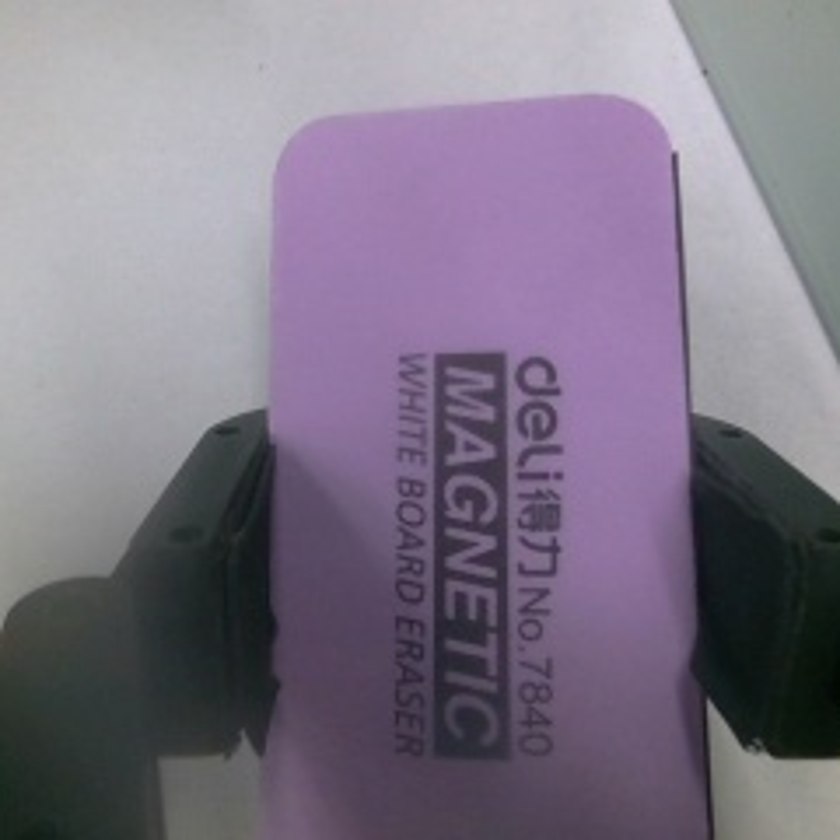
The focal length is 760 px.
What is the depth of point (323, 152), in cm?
8.7
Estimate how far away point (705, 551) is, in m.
0.077
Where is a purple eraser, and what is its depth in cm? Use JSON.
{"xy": [488, 715], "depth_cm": 7.4}
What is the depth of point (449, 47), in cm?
15.7
